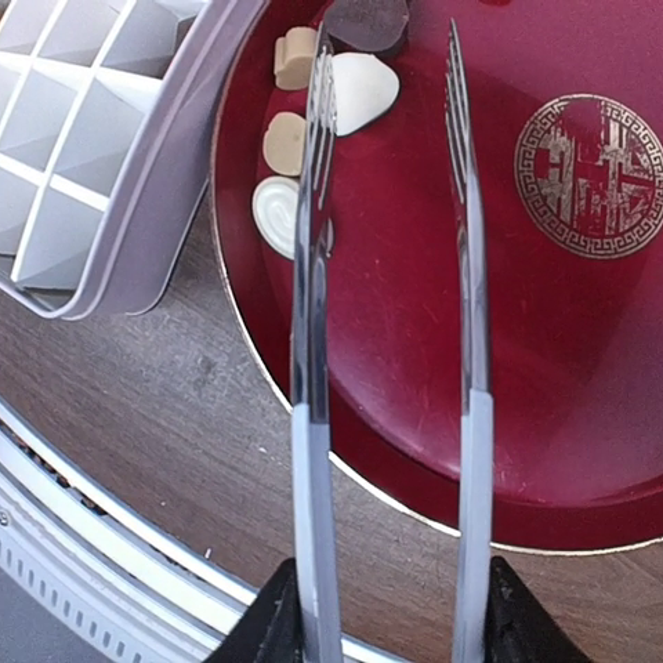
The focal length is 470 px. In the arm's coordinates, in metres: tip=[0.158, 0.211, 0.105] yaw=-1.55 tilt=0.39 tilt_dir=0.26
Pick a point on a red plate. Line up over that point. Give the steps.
Red plate: pixel (648, 134)
Going straight down, the gripper lands at: (415, 455)
Offset right in the picture ~ 0.104 m
Offset up in the picture ~ 0.131 m
Picture right, in the arm's axes = (cos(yaw), sin(yaw)) = (cos(-1.55), sin(-1.55)) = (0.021, -1.000)
Picture up, in the arm's axes = (-sin(yaw), cos(yaw)) = (1.000, 0.021)
Move = offset right * picture right + offset up * picture up = 0.104 * (0.021, -1.000) + 0.131 * (1.000, 0.021) = (0.133, -0.101) m
Target = tip + move = (0.158, 0.211) + (0.133, -0.101) = (0.291, 0.110) m
Distance to move = sqrt(0.133**2 + (-0.101)**2) = 0.167 m
Lined up before moving (within 0.02 m)? 0.167 >= 0.02, so no
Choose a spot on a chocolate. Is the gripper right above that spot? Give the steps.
Chocolate: pixel (369, 26)
Going straight down, the gripper lands at: (415, 455)
Offset right in the picture ~ -0.011 m
Offset up in the picture ~ 0.170 m
Picture right, in the arm's axes = (cos(yaw), sin(yaw)) = (cos(-1.55), sin(-1.55)) = (0.021, -1.000)
Picture up, in the arm's axes = (-sin(yaw), cos(yaw)) = (1.000, 0.021)
Move = offset right * picture right + offset up * picture up = -0.011 * (0.021, -1.000) + 0.170 * (1.000, 0.021) = (0.170, 0.015) m
Target = tip + move = (0.158, 0.211) + (0.170, 0.015) = (0.328, 0.226) m
Distance to move = sqrt(0.170**2 + 0.015**2) = 0.171 m
Lined up (within 0.02 m)? 0.171 >= 0.02, so no
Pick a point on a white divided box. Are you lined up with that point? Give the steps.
White divided box: pixel (50, 83)
Going straight down, the gripper lands at: (415, 455)
Offset right in the picture ~ -0.159 m
Offset up in the picture ~ 0.168 m
Picture right, in the arm's axes = (cos(yaw), sin(yaw)) = (cos(-1.55), sin(-1.55)) = (0.021, -1.000)
Picture up, in the arm's axes = (-sin(yaw), cos(yaw)) = (1.000, 0.021)
Move = offset right * picture right + offset up * picture up = -0.159 * (0.021, -1.000) + 0.168 * (1.000, 0.021) = (0.165, 0.163) m
Target = tip + move = (0.158, 0.211) + (0.165, 0.163) = (0.323, 0.374) m
Distance to move = sqrt(0.165**2 + 0.163**2) = 0.232 m
Lined up (within 0.02 m)? 0.232 >= 0.02, so no
